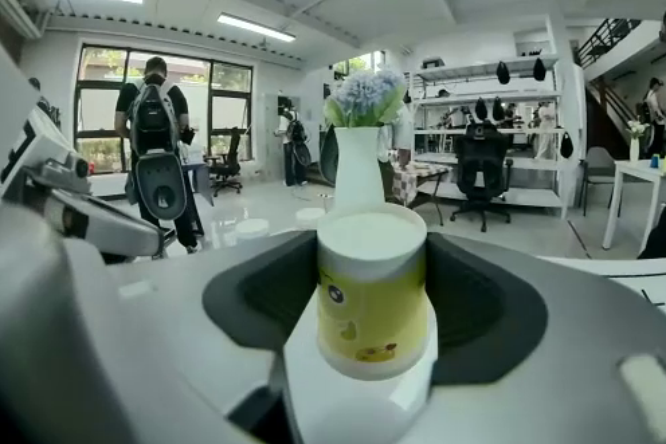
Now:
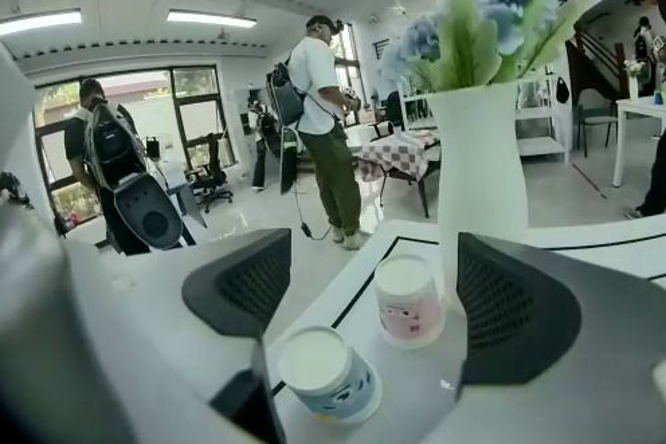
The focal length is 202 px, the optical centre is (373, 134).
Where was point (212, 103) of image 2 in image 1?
[242, 101]
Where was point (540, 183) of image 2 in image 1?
[532, 234]
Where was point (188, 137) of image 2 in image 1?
[214, 126]
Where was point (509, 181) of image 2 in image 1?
[360, 175]
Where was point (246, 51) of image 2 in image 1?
[282, 61]
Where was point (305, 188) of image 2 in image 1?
[309, 195]
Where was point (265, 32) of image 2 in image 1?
[302, 47]
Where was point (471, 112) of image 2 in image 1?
[344, 139]
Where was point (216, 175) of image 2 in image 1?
[232, 165]
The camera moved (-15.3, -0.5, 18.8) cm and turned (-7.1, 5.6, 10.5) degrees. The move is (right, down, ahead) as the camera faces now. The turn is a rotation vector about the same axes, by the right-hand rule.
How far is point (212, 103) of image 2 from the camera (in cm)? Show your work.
Match in image 1: (242, 101)
Lens distortion: too large to triangulate
Estimated depth ≈ 357.3 cm
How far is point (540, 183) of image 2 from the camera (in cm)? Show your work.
Match in image 1: (532, 234)
Lens distortion: too large to triangulate
Estimated depth ≈ 164.8 cm
